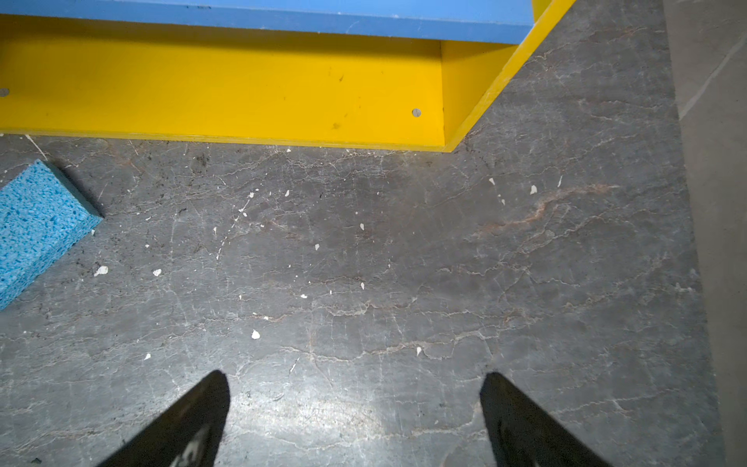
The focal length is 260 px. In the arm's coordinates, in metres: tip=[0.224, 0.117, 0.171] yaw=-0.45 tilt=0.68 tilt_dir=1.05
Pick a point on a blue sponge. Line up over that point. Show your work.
Blue sponge: pixel (66, 216)
Going straight down, the gripper lands at: (352, 327)
Gap right in the picture ~ -0.265 m
Gap up in the picture ~ 0.094 m
Picture right, in the arm's axes = (cos(yaw), sin(yaw)) = (cos(-0.45), sin(-0.45)) = (0.900, -0.435)
Picture up, in the arm's axes = (-sin(yaw), cos(yaw)) = (0.435, 0.900)
Move = gap right * picture right + gap up * picture up = -0.265 * (0.900, -0.435) + 0.094 * (0.435, 0.900) = (-0.198, 0.200) m
Goal = tip + move = (0.224, 0.117) + (-0.198, 0.200) = (0.026, 0.317) m
Distance to move = sqrt((-0.198)**2 + 0.200**2) = 0.281 m
Lined up before moving (within 0.02 m)? 0.281 >= 0.02, so no
